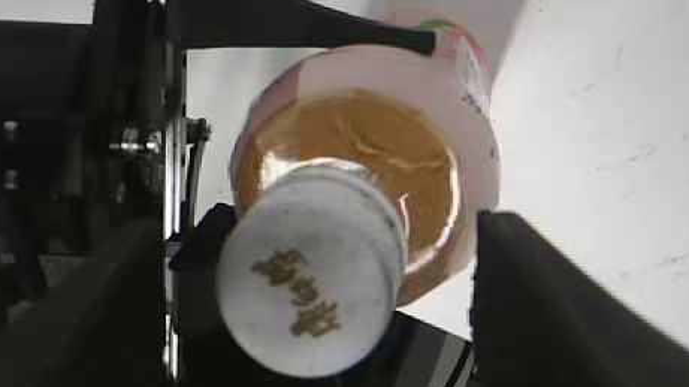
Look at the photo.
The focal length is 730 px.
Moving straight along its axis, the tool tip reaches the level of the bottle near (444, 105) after 0.043 m.
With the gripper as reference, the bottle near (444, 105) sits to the right.
